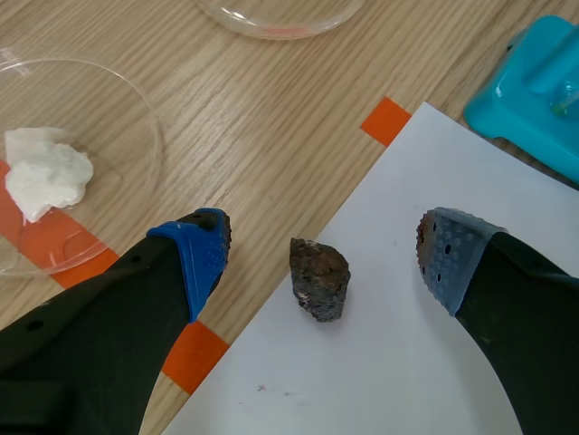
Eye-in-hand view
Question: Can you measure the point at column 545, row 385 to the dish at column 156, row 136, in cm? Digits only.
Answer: 14.5

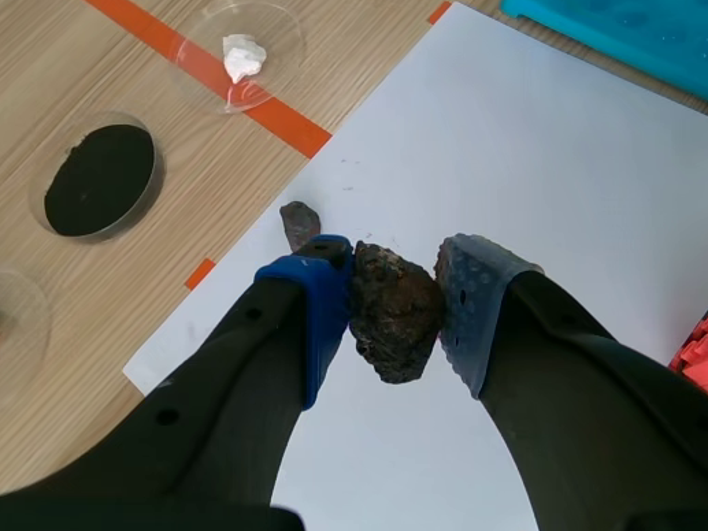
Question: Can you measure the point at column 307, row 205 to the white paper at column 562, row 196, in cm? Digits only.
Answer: 13.7

